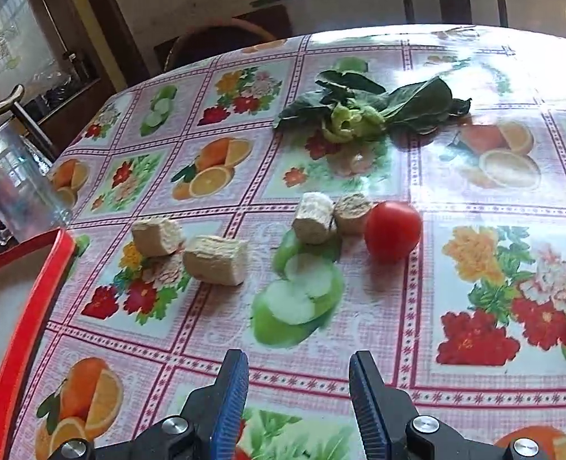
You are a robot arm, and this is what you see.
Estimate depth: the loose red tomato near (393, 231). [cm] Roughly is fine.
That's 17 cm.
depth from camera for the spot at pixel (299, 73)
[cm] Roughly is fine.
37 cm.
From the loose red tomato near (393, 231), how far is the spot at pixel (299, 73)? [cm] Roughly is fine.
They're about 27 cm apart.
I need the actual distance from the spot at pixel (279, 369) to the spot at pixel (484, 318), not the on-screen one. [cm] Roughly is fine.
Roughly 10 cm.
Is the camera more than 5.9 cm away from the spot at pixel (484, 318)?
Yes
